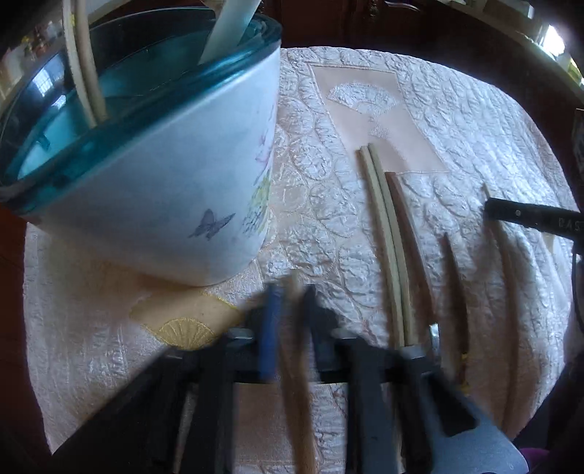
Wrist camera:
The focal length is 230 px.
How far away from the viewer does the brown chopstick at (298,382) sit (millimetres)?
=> 103
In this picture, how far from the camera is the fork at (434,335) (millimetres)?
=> 110
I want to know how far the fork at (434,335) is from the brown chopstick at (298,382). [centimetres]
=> 8.8
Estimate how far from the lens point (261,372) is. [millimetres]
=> 66
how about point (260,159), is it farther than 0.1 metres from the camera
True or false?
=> false
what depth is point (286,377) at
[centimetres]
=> 10.4
